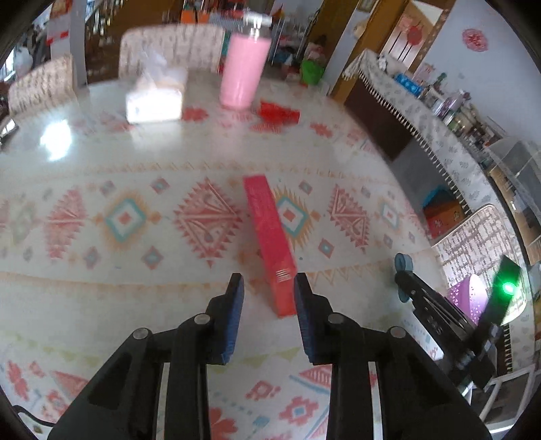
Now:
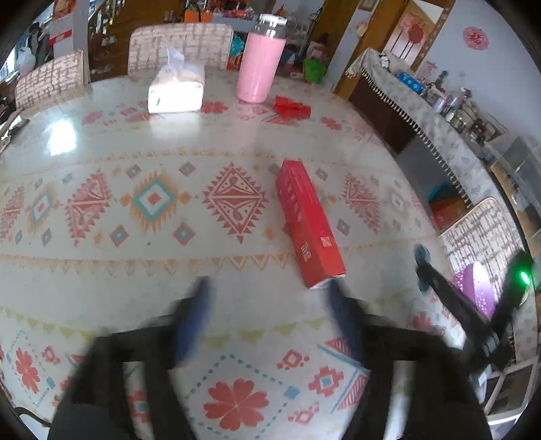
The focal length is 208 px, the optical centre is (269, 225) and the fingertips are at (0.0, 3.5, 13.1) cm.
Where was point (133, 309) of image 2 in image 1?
[102, 334]
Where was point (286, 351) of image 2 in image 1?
[255, 382]
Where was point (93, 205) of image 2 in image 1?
[68, 223]
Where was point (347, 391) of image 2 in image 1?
[322, 420]
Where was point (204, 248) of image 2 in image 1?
[172, 273]
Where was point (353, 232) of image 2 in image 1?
[338, 253]
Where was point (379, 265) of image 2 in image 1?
[365, 288]
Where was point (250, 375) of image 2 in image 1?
[218, 403]
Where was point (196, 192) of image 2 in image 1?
[167, 212]
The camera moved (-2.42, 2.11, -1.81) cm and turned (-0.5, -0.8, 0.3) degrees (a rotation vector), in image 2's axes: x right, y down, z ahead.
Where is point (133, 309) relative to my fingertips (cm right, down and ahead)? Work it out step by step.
Same point in image 1: (102, 334)
Lens distortion: too large to triangulate
Estimated depth ≈ 14.2 cm
Right of the camera ≈ -11.9 cm
Down from the camera ≈ 7.4 cm
From the fingertips = (right, down, depth) - fingertips = (-11.9, 7.4, 14.2) - (0.0, 3.5, 13.1) = (-11.9, 3.9, 1.1) cm
Between the fingers? no
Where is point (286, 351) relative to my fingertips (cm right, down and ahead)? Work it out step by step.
Same point in image 1: (255, 382)
Lens distortion: too large to triangulate
Estimated depth ≈ 16.0 cm
Right of the camera ≈ 1.5 cm
Down from the camera ≈ 11.2 cm
From the fingertips = (right, down, depth) - fingertips = (1.5, 11.2, 16.0) - (0.0, 3.5, 13.1) = (1.5, 7.7, 2.9) cm
Between the fingers? no
